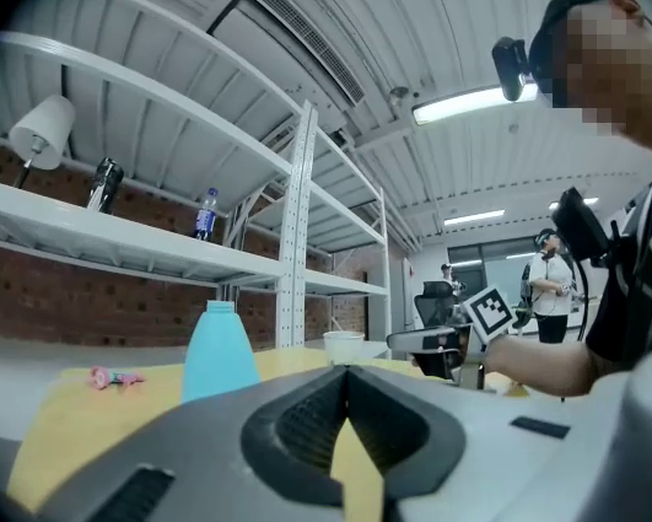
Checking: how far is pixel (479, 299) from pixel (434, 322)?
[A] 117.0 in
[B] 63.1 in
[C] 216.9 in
B
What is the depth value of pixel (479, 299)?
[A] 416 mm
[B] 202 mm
B
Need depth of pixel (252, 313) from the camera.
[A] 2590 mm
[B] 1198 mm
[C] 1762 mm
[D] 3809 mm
B
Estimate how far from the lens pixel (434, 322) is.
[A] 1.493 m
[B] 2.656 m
A
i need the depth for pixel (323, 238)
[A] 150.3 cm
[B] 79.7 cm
A
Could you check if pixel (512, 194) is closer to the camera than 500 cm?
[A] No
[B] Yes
B
